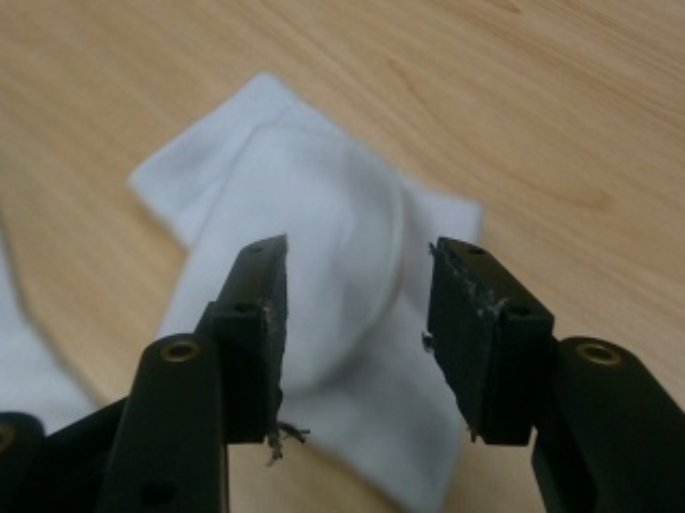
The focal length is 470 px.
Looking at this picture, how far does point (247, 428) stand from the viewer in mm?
74

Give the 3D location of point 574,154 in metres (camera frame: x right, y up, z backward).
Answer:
(0.086, 0.038, -0.178)

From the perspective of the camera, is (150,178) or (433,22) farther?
(433,22)

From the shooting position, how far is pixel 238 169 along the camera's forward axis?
0.157 metres

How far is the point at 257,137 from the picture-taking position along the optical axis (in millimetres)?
159

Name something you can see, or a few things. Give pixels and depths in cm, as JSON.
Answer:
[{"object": "folded sock", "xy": [332, 225], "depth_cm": 14.2}]

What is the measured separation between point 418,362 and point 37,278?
130mm

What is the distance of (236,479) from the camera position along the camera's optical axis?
5.19 inches

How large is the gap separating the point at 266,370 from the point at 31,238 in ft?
0.433

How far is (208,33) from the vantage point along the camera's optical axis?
196mm

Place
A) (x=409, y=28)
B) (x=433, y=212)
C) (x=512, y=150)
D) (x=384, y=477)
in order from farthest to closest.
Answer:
(x=409, y=28) > (x=512, y=150) > (x=433, y=212) > (x=384, y=477)

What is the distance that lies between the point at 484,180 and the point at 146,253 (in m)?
0.123

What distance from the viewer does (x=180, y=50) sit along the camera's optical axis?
0.192 m

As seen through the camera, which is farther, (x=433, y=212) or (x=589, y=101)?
(x=589, y=101)

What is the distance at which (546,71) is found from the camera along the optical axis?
7.60 inches

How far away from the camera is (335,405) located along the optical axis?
5.46 inches

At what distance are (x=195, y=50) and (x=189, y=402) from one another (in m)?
0.176

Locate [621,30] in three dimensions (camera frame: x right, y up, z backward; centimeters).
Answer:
(11.7, 9.5, -20.2)
